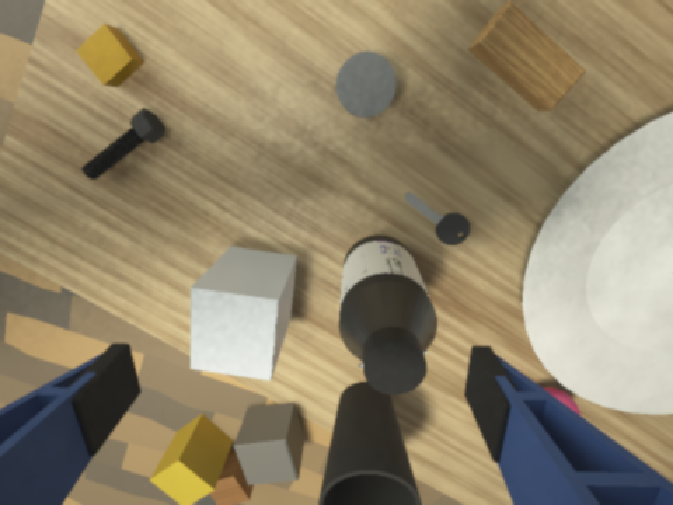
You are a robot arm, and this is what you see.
Looking at the block at (241, 313) and the bottle at (386, 314), what sits nearer the lens is the bottle.
Looking at the cup at (368, 452) and the cylinder at (366, 84), what sits nearer the lens is the cylinder.
From the viewpoint of this photo, the bolt at (126, 143) is 25.0 cm away.
Looking through the camera, the key at (443, 222) is about 27.1 cm away.
The Euclidean distance from the block at (241, 313) to the key at (443, 222) measures 15.7 cm.
Of the spot at (520, 58) and the spot at (281, 212), the one farther from the camera is the spot at (281, 212).
From the viewpoint of this photo, the spot at (481, 225) is 27.4 cm away.
Seen from the camera, the spot at (518, 25) lies at a depth of 21.2 cm.
